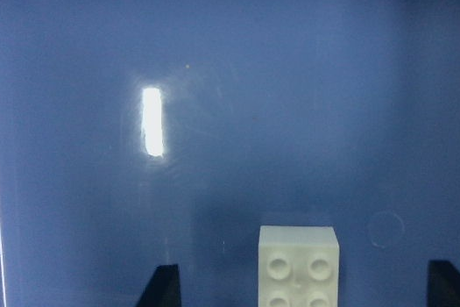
Question: Seen from my wrist camera, is the white studded block above or below my line, and how far? I need it in mm.
Answer: Up by 6 millimeters.

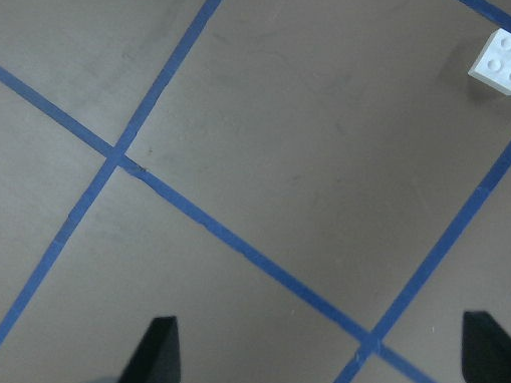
Question: Seen from my wrist camera, is the white studded block above or below my line, and how far?
Options: up by 105 millimeters | down by 105 millimeters
Answer: up by 105 millimeters

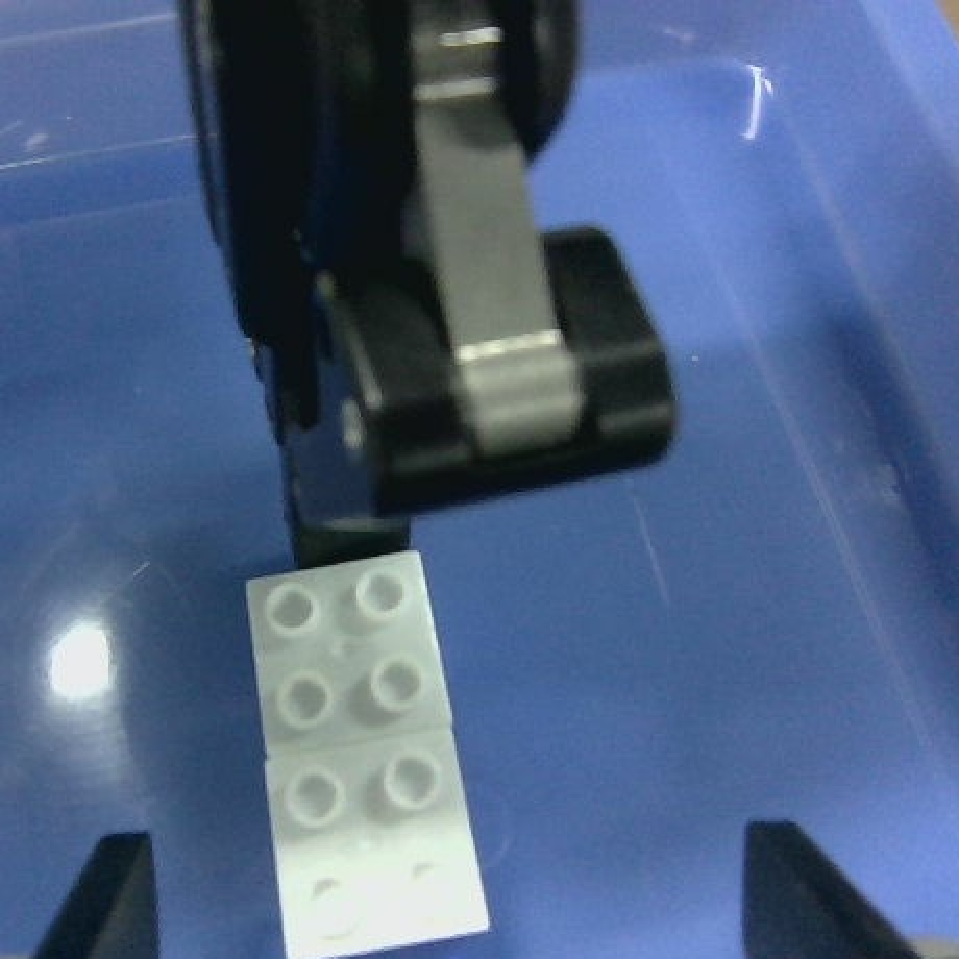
Question: Seen from my wrist camera, is the block seen at (370, 818) above or below my line, and how far? I need it in mm.
Answer: Up by 7 millimeters.

